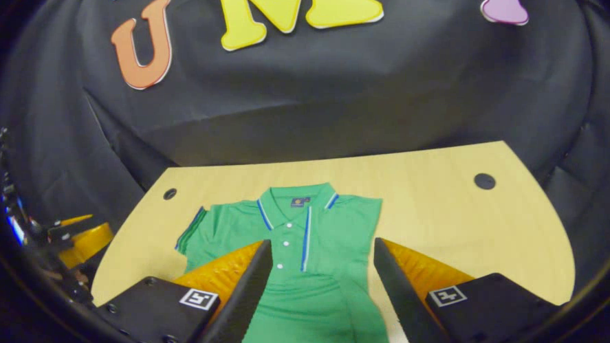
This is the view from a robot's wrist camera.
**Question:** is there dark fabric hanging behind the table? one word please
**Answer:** yes

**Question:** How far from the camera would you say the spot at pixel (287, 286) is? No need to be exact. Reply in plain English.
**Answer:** 33 centimeters or so.

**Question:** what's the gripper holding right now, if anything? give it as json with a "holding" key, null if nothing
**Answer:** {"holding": null}

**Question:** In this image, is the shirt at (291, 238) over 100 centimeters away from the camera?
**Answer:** No

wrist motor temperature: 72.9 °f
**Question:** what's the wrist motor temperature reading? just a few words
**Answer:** 72.9 °f

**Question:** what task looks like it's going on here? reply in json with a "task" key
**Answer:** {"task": "handling a shirt laid out on a table, maybe to fold it"}

